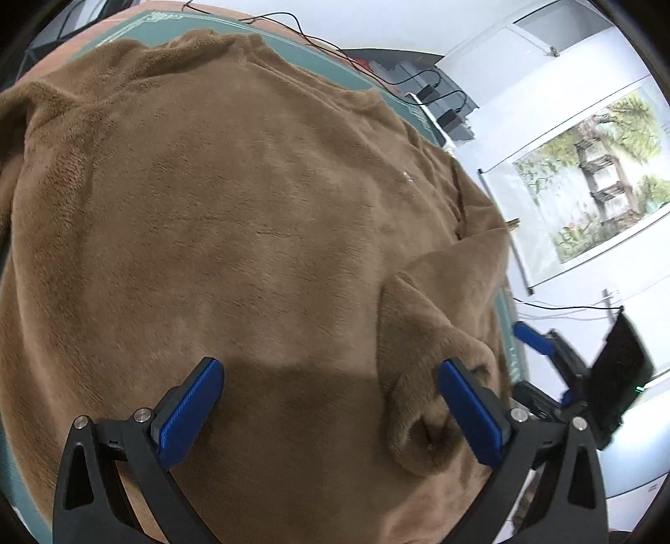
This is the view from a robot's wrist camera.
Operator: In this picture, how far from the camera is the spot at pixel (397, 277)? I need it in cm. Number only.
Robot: 19.9
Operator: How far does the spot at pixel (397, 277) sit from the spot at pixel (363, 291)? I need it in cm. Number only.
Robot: 3.5
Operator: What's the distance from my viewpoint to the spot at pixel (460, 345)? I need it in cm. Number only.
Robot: 12.5
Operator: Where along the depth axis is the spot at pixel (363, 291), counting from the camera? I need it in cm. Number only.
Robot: 18.4
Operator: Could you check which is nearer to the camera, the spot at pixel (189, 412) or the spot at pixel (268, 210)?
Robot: spot at pixel (189, 412)
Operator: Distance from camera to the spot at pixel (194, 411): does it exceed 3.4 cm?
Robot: yes
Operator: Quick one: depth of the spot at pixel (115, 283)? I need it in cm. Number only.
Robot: 9.5
